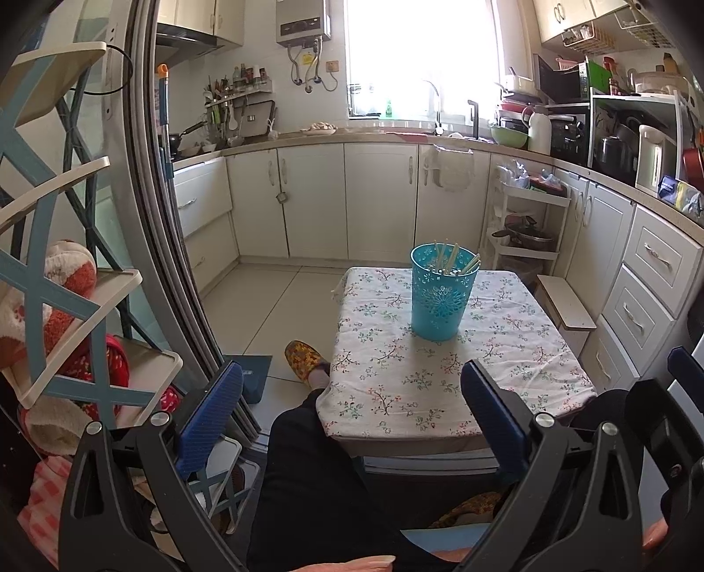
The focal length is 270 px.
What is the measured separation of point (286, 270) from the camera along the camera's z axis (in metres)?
1.631

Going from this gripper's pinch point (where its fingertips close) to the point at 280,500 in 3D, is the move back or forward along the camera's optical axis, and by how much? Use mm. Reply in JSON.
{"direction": "forward", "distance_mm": 128}

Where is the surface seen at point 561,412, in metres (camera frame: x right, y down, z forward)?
(0.347, 0.208, 0.306)

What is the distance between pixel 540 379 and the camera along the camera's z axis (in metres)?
0.382

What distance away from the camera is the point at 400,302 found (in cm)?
61.3

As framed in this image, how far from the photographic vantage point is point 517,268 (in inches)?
45.87

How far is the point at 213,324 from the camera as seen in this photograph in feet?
3.981

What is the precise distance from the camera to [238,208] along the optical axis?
1.497 m

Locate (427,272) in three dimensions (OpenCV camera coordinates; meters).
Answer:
(0.127, -0.022, 0.434)

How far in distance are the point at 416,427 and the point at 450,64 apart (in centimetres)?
202.7

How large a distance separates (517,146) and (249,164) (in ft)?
4.783

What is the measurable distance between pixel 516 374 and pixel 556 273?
0.987 m

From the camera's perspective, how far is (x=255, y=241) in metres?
1.609

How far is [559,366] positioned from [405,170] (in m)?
1.112

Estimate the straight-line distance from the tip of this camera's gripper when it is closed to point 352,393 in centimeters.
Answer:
30.5

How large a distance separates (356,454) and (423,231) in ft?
3.949

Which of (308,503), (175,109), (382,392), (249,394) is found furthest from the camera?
(175,109)

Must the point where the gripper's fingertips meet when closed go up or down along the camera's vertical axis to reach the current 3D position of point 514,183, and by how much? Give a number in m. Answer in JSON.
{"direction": "up", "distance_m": 0.462}

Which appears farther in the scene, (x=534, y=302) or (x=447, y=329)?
(x=534, y=302)

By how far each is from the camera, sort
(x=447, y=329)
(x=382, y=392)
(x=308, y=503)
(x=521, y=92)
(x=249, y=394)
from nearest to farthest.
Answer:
(x=308, y=503) < (x=382, y=392) < (x=447, y=329) < (x=249, y=394) < (x=521, y=92)

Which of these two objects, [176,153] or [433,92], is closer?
[176,153]

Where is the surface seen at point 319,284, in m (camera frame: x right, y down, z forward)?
(-0.173, -0.010, 1.494)

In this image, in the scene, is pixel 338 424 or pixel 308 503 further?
pixel 338 424

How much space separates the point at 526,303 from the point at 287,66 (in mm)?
1986

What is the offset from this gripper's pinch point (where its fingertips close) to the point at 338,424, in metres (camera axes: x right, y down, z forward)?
(-0.017, 0.165, 0.224)

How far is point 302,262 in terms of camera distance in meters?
1.639

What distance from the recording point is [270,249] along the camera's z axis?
162.5 cm
